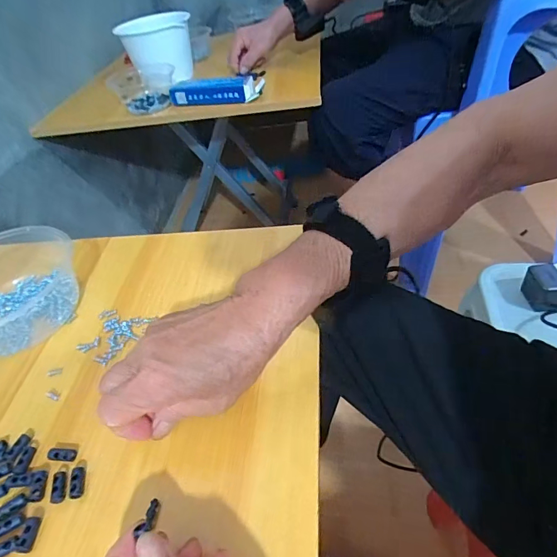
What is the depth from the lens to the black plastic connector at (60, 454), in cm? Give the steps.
Edge pixels: (47, 454), (77, 455)
Real size across the line of sight ≈ 2.1 cm
Size in pixels = √((77 - 47)² + (455 - 454)²) = 30 px
Focal length ≈ 390 px
Depth = focal length × real size / size in pixels = 390 × 2.1 / 30 = 27.3 cm
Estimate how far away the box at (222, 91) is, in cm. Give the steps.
Edge pixels: (169, 96), (264, 86)
Real size across the line of sight ≈ 17.3 cm
Size in pixels = √((264 - 169)² + (96 - 86)²) = 96 px
Depth = focal length × real size / size in pixels = 390 × 17.3 / 96 = 70.3 cm
